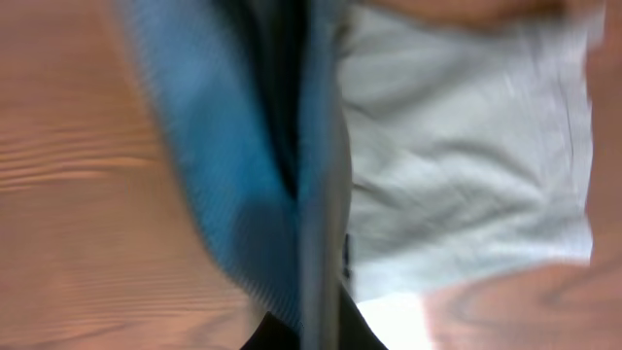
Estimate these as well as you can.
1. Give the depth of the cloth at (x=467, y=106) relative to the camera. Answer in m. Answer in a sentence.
The depth at the cloth at (x=467, y=106) is 0.296 meters.
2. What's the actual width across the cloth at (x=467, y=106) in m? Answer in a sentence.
The true width of the cloth at (x=467, y=106) is 0.228 meters.
